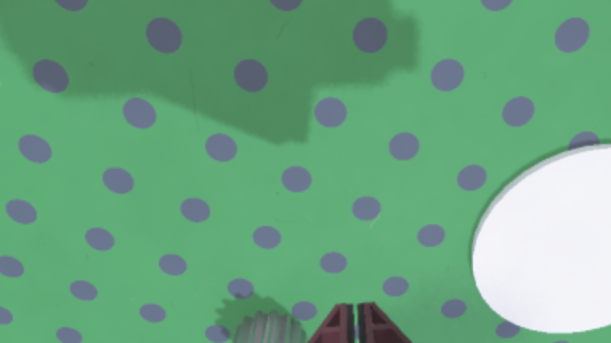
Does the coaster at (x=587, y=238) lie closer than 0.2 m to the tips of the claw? Yes.
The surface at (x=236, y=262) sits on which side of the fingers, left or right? Left.
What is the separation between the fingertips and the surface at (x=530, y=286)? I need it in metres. 0.11 m.
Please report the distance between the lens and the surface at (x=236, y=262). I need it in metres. 0.22 m.
